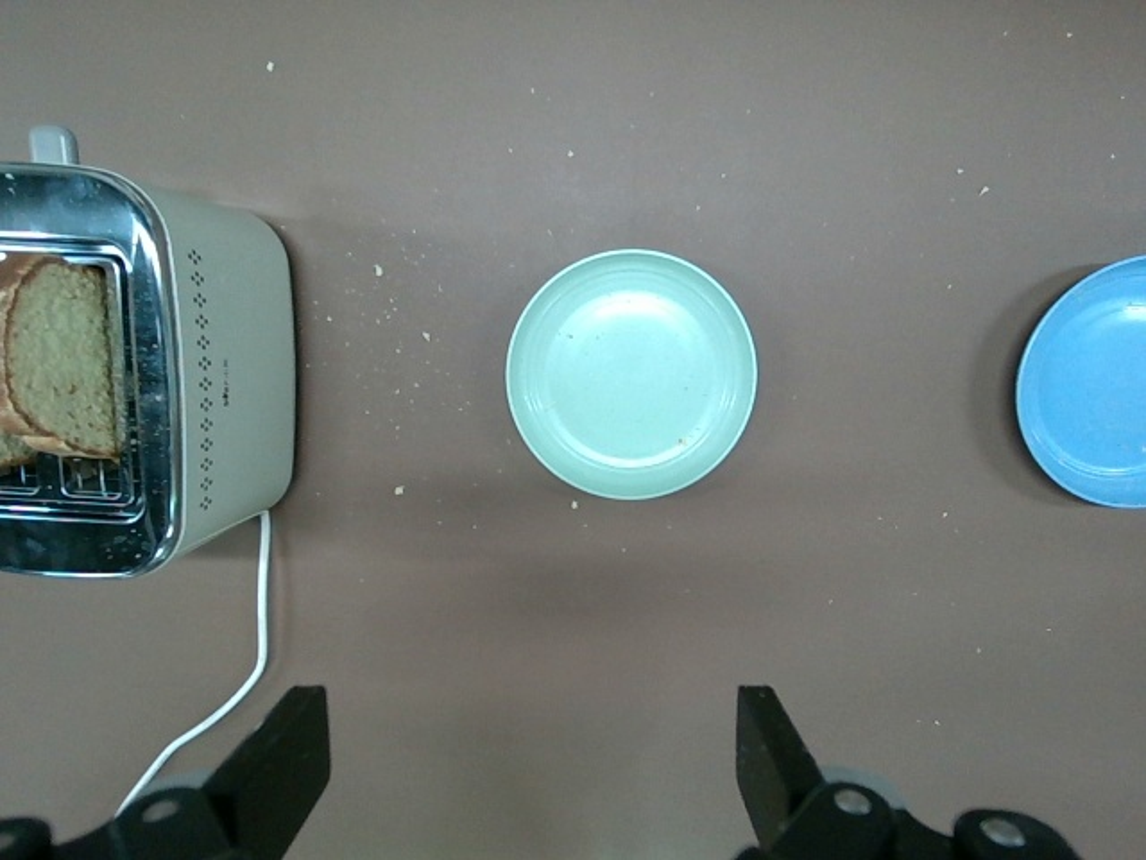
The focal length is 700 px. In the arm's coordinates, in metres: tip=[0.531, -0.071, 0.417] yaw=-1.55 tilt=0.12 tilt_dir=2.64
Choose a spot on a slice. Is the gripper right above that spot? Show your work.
Slice: pixel (58, 393)
Spot straight below the gripper: (597, 415)
Error right in the picture ≈ -0.286 m
Error up in the picture ≈ 0.050 m
Picture right, in the arm's axes = (cos(yaw), sin(yaw)) = (cos(-1.55), sin(-1.55)) = (0.021, -1.000)
Picture up, in the arm's axes = (-sin(yaw), cos(yaw)) = (1.000, 0.021)
Move = error right × picture right + error up × picture up = -0.286 × (0.021, -1.000) + 0.050 × (1.000, 0.021) = (0.044, 0.287) m
Goal = tip + move = (0.531, -0.071) + (0.044, 0.287) = (0.575, 0.216) m
Distance to move = √(0.044² + 0.287²) = 0.290 m
Lined up (within 0.02 m)? 0.290 ≥ 0.02, so no
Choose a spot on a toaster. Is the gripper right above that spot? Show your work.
Toaster: pixel (197, 269)
Spot straight below the gripper: (597, 415)
Error right in the picture ≈ -0.242 m
Error up in the picture ≈ 0.117 m
Picture right, in the arm's axes = (cos(yaw), sin(yaw)) = (cos(-1.55), sin(-1.55)) = (0.021, -1.000)
Picture up, in the arm's axes = (-sin(yaw), cos(yaw)) = (1.000, 0.021)
Move = error right × picture right + error up × picture up = -0.242 × (0.021, -1.000) + 0.117 × (1.000, 0.021) = (0.112, 0.244) m
Goal = tip + move = (0.531, -0.071) + (0.112, 0.244) = (0.643, 0.173) m
Distance to move = √(0.112² + 0.244²) = 0.268 m
Lined up (within 0.02 m)? 0.268 ≥ 0.02, so no
